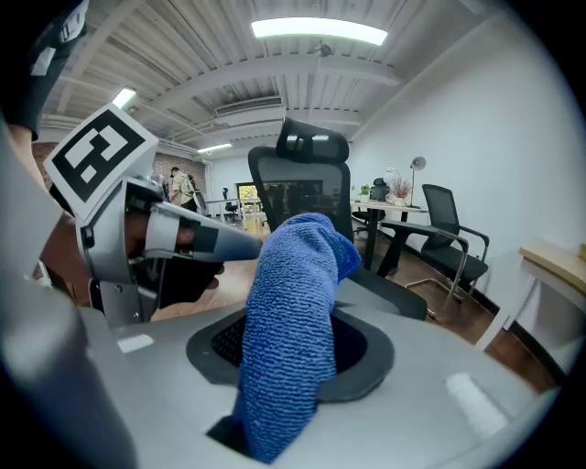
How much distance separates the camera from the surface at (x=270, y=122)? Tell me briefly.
About 2.90 m.
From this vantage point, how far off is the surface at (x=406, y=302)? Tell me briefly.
Roughly 0.40 m.
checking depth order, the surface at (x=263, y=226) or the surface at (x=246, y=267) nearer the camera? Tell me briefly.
Looks like the surface at (x=246, y=267).
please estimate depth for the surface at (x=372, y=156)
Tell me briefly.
Close to 2.74 m.
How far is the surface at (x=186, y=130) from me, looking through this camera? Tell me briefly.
Roughly 2.67 m.
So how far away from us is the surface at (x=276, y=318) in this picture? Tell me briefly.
Approximately 0.06 m.
